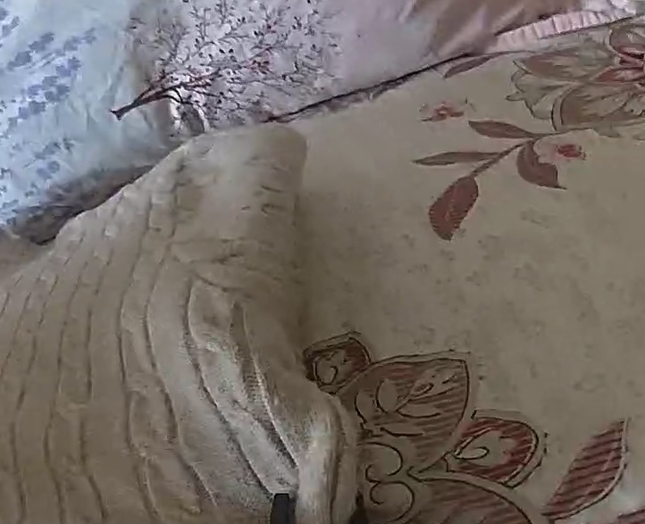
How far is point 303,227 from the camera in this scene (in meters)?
0.24

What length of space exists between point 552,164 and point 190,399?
0.548ft

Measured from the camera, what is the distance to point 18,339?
6.76 inches

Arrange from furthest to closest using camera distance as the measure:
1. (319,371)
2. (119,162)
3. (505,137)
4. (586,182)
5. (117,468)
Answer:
(119,162) → (505,137) → (586,182) → (319,371) → (117,468)

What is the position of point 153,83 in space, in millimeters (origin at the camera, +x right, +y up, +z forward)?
(-97, 108, 303)

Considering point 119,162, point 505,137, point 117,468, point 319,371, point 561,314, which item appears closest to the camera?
point 117,468

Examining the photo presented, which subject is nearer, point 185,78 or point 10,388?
point 10,388

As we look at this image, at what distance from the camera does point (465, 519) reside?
0.392ft

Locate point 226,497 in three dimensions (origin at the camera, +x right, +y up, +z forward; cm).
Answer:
(-2.2, -5.2, 11.5)

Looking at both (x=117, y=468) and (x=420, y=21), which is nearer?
(x=117, y=468)

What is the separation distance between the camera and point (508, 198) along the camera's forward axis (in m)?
0.20

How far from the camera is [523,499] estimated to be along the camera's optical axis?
0.383 feet

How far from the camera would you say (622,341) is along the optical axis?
0.456 feet

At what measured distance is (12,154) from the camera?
0.31 meters

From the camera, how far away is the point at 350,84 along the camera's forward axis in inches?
12.47

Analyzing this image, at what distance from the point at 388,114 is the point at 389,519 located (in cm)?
21.9

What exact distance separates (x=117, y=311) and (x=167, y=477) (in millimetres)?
58

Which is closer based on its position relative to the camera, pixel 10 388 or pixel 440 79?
pixel 10 388

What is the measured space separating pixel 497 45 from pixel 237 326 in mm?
264

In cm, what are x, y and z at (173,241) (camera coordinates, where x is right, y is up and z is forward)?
(-4.7, 0.8, 17.3)

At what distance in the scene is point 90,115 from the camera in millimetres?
306

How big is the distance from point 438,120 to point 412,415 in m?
0.17

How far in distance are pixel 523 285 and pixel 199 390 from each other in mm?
105
